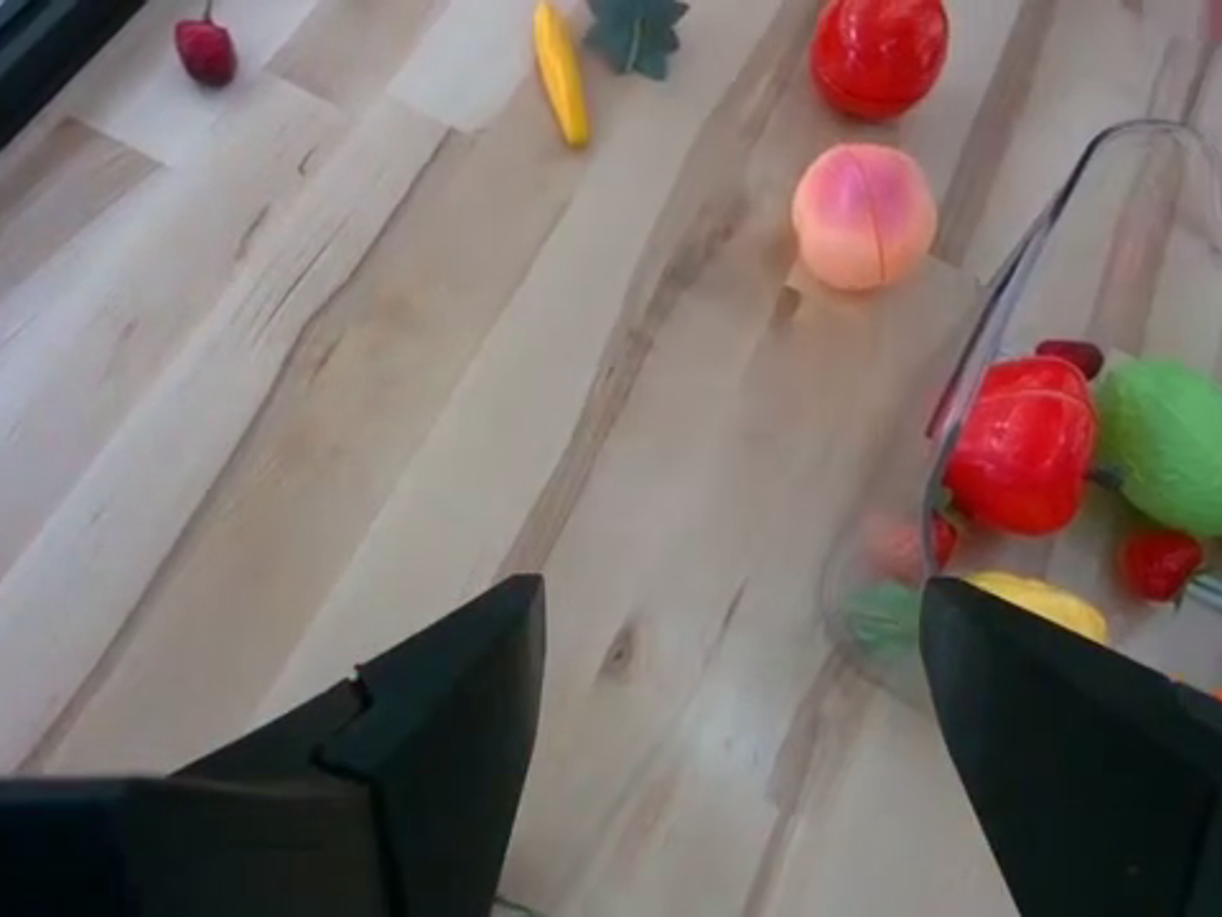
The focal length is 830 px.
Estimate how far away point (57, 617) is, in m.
0.248
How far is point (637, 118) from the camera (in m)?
0.335
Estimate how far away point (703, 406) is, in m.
0.301
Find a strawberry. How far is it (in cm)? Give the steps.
Location: (1159, 556)
Edge pixels: (1154, 601), (1166, 530)
Span in pixels = √((1166 − 1154)² + (601 − 530)²) = 72 px
Physical span ≈ 2.5 cm
Depth = focal length × physical span / span in pixels = 830 × 2.5 / 72 = 28.8 cm
